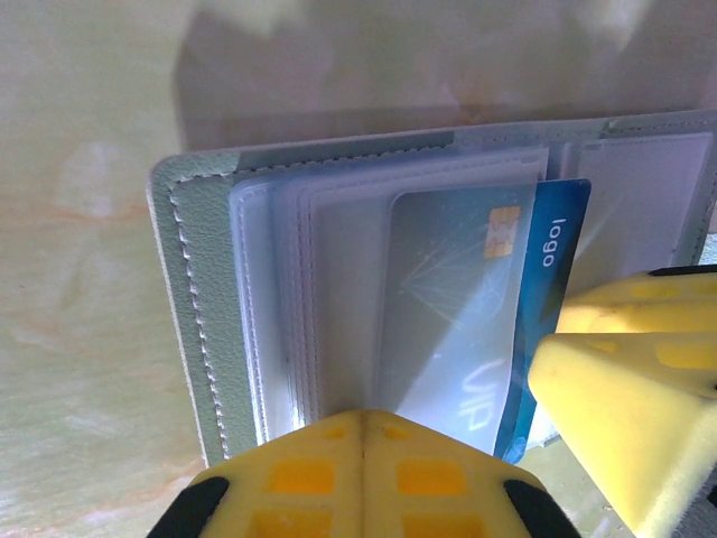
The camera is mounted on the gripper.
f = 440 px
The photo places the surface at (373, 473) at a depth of 7 centimetres.
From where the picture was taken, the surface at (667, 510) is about 8 centimetres away.
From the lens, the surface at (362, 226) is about 8 centimetres away.
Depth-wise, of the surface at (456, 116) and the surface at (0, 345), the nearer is the surface at (0, 345).
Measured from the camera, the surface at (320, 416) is 9 centimetres away.
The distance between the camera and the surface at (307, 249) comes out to 7 centimetres.
